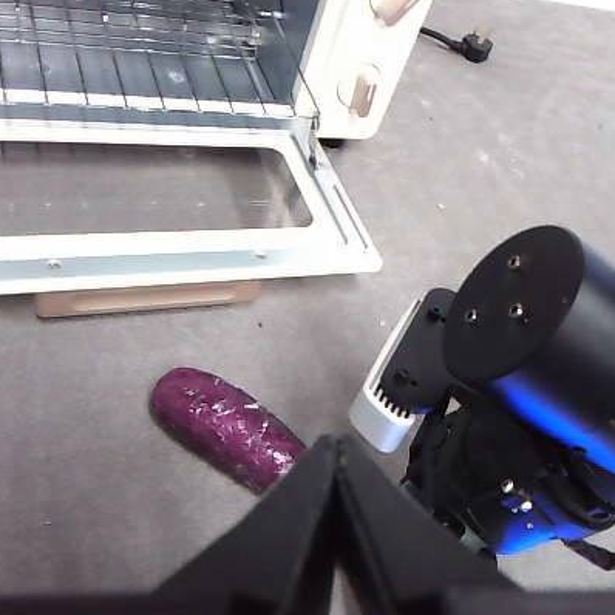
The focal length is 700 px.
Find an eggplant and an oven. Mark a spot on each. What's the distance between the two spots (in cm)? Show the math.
Eggplant: pixel (223, 428), depth ≈ 38.2 cm
Oven: pixel (354, 8), depth ≈ 48.4 cm
Offset in the image plane ≈ 28.3 cm
Depth offset = 48.4 - 38.2 = 10.2 cm
Total distance = sqrt(offset in the image plane^2 + depth offset^2) = sqrt(28.3^2 + 10.2^2) = 30.1 cm
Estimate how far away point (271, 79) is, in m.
0.561
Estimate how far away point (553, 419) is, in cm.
23.7
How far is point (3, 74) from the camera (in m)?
0.462
